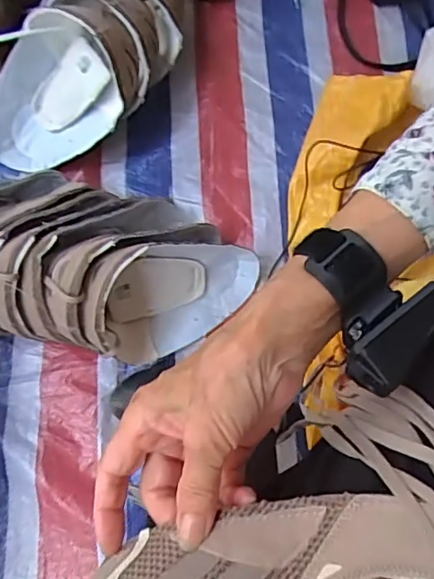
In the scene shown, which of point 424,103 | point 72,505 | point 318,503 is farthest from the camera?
point 424,103

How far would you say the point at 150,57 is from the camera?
72.1cm

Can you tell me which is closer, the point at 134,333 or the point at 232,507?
the point at 232,507

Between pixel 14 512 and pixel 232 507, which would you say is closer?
pixel 232 507

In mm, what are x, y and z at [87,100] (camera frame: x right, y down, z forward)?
(-185, -270, 747)

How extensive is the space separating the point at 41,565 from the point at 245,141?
0.66 m

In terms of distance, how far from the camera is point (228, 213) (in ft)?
2.57

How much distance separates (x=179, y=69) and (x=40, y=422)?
550mm

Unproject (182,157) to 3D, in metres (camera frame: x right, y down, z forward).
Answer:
(-0.053, -0.204, 0.808)

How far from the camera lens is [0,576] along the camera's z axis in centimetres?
66.7

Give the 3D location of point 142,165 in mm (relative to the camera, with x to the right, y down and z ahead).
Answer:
(-110, -182, 767)

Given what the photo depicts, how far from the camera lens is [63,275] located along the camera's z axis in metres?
0.60

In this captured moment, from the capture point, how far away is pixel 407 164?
0.29 metres

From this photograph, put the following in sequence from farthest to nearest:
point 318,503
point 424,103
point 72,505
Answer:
point 424,103
point 72,505
point 318,503

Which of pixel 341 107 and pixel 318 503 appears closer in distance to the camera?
pixel 318 503

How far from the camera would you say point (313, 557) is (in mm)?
254

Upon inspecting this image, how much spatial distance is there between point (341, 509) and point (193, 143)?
652 millimetres

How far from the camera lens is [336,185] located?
77.4 centimetres

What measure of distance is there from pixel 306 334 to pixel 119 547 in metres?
0.16

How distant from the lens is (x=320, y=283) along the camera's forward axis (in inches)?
11.01

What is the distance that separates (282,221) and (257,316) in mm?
545

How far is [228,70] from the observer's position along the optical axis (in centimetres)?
83.4

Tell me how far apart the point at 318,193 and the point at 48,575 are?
647 mm
